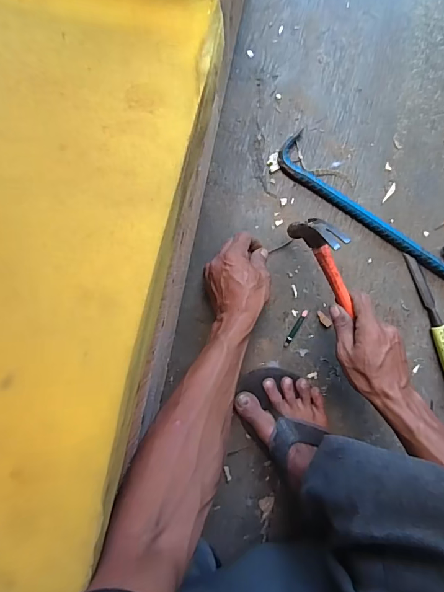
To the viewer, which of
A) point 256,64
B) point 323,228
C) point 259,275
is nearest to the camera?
point 323,228

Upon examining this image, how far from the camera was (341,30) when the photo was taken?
0.534m

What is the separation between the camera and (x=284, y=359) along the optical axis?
22.46 inches

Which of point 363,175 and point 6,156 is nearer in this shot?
point 6,156

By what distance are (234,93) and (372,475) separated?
0.504 m

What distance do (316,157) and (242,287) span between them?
23.3cm

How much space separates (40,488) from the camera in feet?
0.910

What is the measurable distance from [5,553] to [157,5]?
1.289 ft

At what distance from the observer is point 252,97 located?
545mm

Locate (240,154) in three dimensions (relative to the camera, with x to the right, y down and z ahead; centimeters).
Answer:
(2.9, -20.5, 55.4)

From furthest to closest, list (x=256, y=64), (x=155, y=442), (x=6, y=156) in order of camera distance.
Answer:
1. (x=256, y=64)
2. (x=155, y=442)
3. (x=6, y=156)

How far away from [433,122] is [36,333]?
581mm

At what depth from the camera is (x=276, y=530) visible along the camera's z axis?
1.905 ft

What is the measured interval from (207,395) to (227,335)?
7.7 centimetres

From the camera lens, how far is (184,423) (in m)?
0.369

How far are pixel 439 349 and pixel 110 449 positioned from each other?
0.489 metres

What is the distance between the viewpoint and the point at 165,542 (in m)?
0.310

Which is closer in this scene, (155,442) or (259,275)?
(155,442)

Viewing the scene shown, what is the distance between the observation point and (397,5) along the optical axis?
20.68 inches

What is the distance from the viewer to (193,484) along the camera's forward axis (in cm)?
34.6

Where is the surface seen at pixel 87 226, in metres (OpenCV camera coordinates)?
(-0.092, -0.049, 0.278)

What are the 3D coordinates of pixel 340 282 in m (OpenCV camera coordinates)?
(0.147, -0.017, 0.468)
